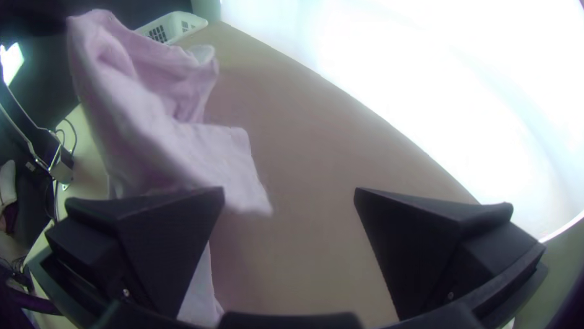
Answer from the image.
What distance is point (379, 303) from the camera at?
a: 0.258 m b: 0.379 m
a
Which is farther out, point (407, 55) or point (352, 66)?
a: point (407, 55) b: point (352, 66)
b
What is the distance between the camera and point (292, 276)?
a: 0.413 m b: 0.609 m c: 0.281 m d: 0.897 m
c
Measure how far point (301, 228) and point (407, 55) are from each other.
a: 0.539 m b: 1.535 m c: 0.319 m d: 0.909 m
a
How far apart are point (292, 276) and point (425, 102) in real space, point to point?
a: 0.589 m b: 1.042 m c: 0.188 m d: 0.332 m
a
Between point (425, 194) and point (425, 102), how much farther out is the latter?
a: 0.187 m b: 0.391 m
a
